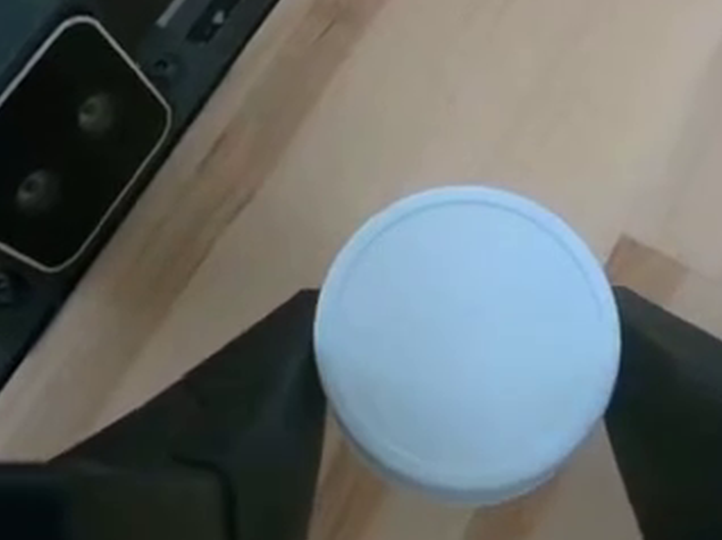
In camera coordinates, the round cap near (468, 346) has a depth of 8.3 cm.
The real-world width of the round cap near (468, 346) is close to 3.5 cm.
